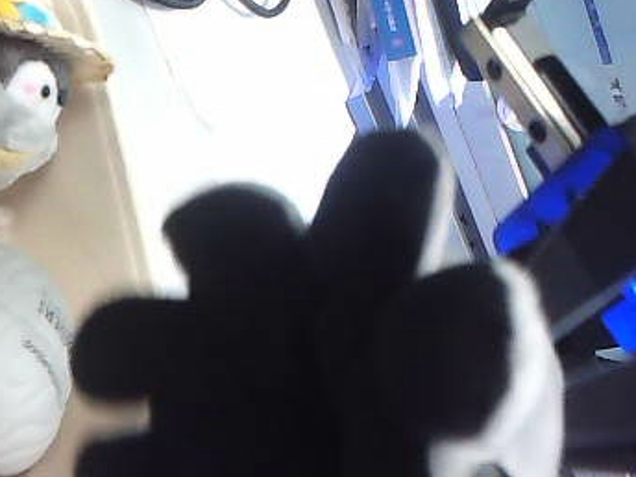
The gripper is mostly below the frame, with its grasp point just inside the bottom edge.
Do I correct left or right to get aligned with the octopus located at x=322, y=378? Going by the photo, right.
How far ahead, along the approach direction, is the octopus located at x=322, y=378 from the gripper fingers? About 1.2cm along the axis.
